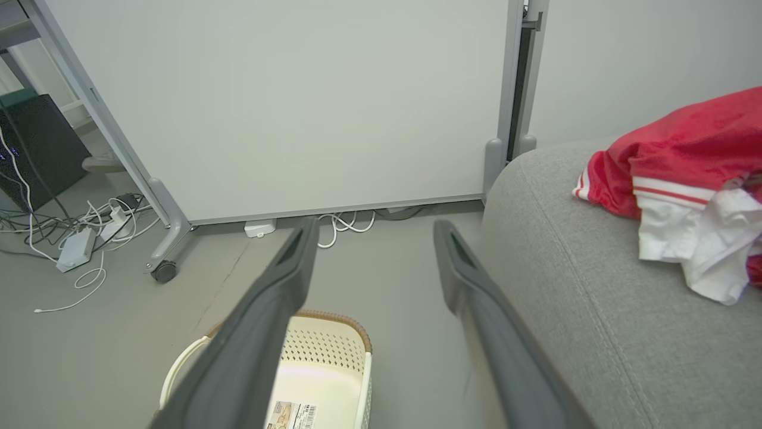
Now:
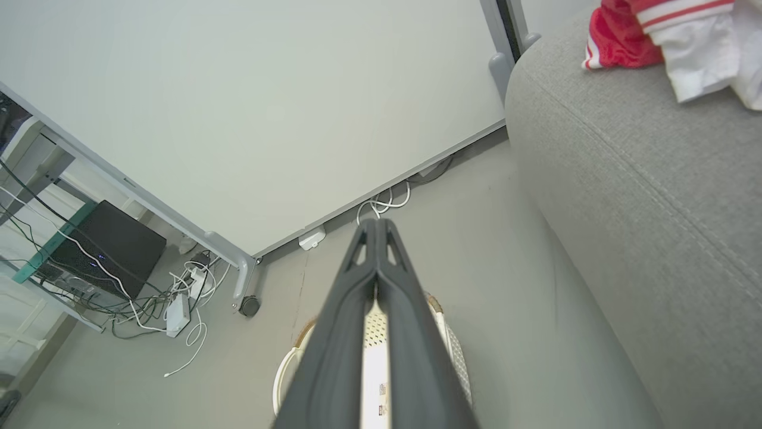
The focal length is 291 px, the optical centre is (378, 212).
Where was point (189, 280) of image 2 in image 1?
[106, 217]
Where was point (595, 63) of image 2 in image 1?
[584, 195]
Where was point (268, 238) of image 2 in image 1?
[215, 210]
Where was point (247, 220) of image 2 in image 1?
[203, 184]
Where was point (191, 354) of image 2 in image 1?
[75, 299]
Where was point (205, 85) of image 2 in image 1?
[224, 40]
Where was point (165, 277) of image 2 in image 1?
[79, 203]
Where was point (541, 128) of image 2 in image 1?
[520, 225]
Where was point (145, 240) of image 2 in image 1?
[73, 153]
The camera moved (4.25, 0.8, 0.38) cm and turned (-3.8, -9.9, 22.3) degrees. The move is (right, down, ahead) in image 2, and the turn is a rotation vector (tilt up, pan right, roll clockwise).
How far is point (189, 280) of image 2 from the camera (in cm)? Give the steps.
Match in image 1: (106, 217)
Lens distortion: too large to triangulate
Depth ≈ 133.1 cm
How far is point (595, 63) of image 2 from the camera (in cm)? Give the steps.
Match in image 1: (584, 195)
Lens distortion: too large to triangulate
Depth ≈ 26.3 cm
